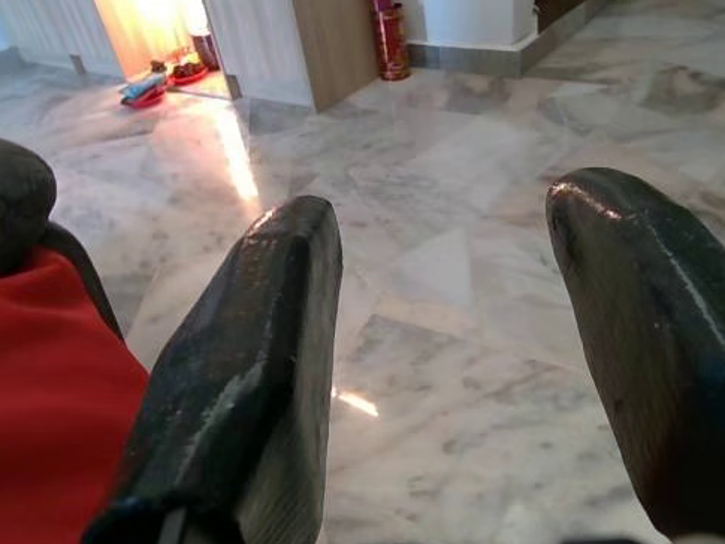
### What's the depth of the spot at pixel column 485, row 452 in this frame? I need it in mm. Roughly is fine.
The distance between the lens and the spot at pixel column 485, row 452 is 834 mm.

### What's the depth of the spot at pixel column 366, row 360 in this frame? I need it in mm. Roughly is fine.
The distance between the lens and the spot at pixel column 366, row 360 is 999 mm.

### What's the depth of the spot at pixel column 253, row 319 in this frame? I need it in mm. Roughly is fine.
The distance between the lens and the spot at pixel column 253, row 319 is 63 mm.

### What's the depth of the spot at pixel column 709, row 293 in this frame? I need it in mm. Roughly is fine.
The distance between the lens and the spot at pixel column 709, row 293 is 60 mm.

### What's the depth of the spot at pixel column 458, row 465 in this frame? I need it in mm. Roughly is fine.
The distance between the lens and the spot at pixel column 458, row 465 is 826 mm.

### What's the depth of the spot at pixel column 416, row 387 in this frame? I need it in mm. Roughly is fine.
The distance between the lens and the spot at pixel column 416, row 387 is 938 mm.

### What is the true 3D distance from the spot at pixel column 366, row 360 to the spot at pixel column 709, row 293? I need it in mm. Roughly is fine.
The spot at pixel column 366, row 360 and the spot at pixel column 709, row 293 sit about 950 mm from each other.

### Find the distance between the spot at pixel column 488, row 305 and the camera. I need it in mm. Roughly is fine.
Seen from the camera, the spot at pixel column 488, row 305 lies at a depth of 1054 mm.

